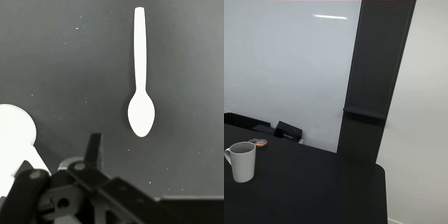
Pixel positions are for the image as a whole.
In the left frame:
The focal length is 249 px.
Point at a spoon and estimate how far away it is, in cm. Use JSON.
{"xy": [140, 71], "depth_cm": 28.7}
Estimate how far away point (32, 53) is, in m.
0.29
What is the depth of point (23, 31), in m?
0.28
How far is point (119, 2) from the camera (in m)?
0.27
